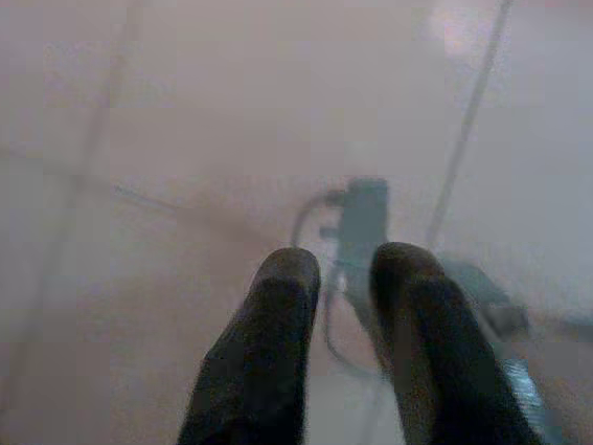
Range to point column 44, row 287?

~74.6 centimeters

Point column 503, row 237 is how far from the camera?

~58.4 centimeters

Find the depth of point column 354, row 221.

~62.1 centimeters

